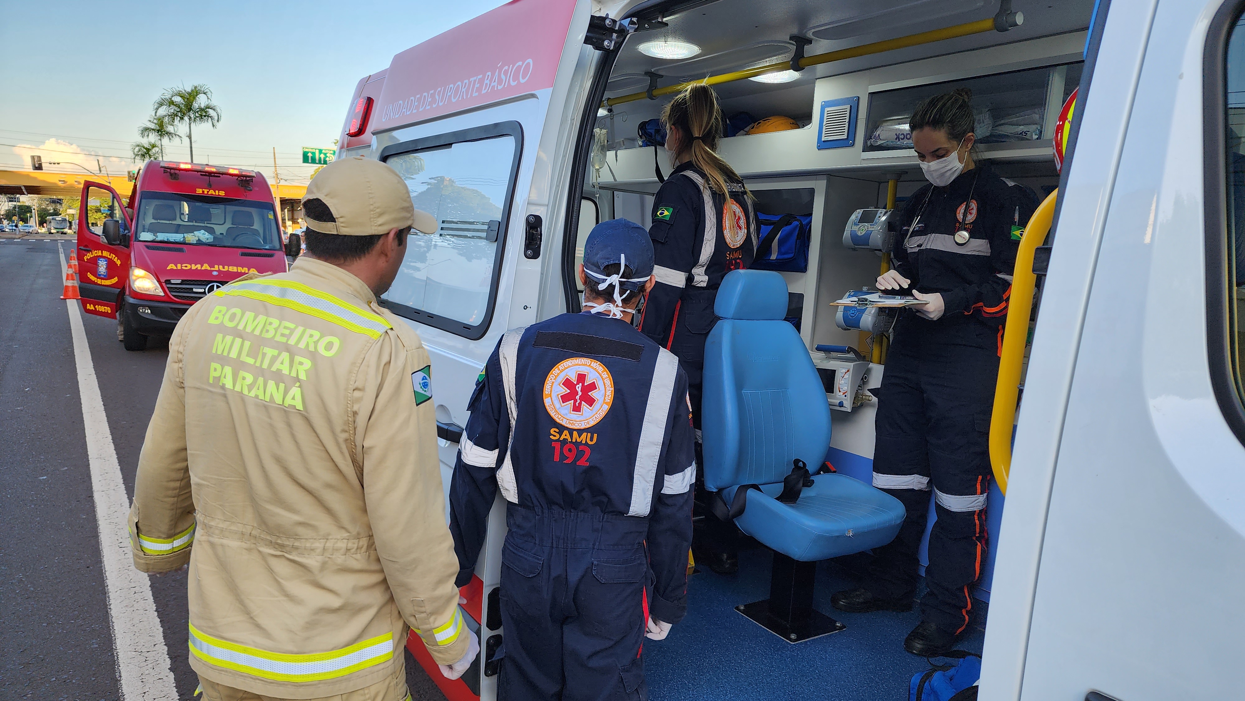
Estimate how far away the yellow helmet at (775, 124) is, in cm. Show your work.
Opposite edges: (745, 130), (797, 123)
Real size ~ 32.8 cm
Size in pixels = sqrt((797 - 745)**2 + (130 - 123)**2) = 52 px
Focal length ~ 720 px
Distance from the camera = focal length * real size / size in pixels = 720 * 32.8 / 52 = 454.2 cm
